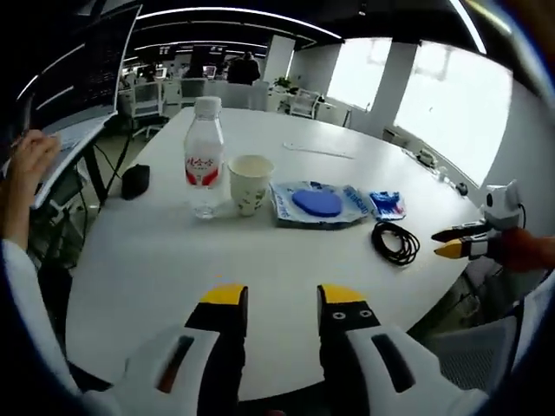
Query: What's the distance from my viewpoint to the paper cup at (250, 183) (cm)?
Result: 24.4 cm.
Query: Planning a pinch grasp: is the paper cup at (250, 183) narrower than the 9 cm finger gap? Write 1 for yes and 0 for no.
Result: 1
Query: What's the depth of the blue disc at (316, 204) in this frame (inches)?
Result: The depth is 13.5 in.
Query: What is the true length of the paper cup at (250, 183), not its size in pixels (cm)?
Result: 9.8 cm end to end.
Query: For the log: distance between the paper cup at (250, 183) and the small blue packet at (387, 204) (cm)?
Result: About 34.8 cm apart.
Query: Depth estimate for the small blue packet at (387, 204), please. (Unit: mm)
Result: 407 mm or so.
